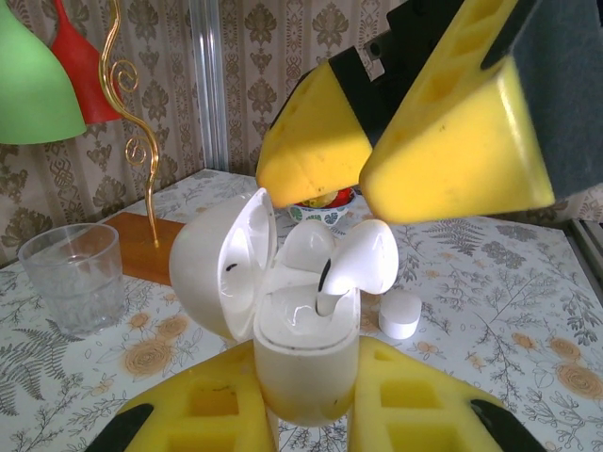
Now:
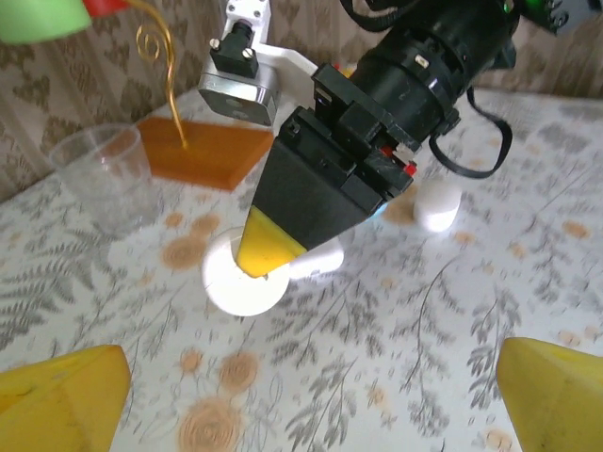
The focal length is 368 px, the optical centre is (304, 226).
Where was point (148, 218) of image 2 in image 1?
[112, 318]
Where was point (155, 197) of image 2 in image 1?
[122, 295]
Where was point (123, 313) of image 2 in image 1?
[73, 427]
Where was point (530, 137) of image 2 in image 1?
[476, 252]
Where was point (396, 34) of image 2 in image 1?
moved
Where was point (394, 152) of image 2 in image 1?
moved
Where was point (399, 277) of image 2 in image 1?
hidden
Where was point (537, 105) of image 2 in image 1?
[478, 224]
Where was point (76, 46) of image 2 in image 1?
[61, 145]
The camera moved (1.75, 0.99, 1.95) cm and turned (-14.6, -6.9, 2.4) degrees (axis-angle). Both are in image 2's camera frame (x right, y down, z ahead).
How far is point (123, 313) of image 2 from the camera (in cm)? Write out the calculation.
Match in image 1: (73, 427)
Lens distortion: small
Without the rotation = (73, 427) rotated by (14.6, 6.9, -2.4) degrees = (154, 317)
Disparity in x = 154 - 123 = 31 px
Pixels from centre = 154 - 304 = -150 px
Depth = (focal length * move right - pixels from centre * move ahead) / disparity = (368 * 1.75 - (-150) * 1.95) / 31 = (644 - (-292.5)) / 31 = 936.5 / 31 = 30.2 cm
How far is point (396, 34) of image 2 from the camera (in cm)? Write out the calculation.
Match in image 1: it moved, so can't triangulate
Depth by eye ~ 19.6 cm
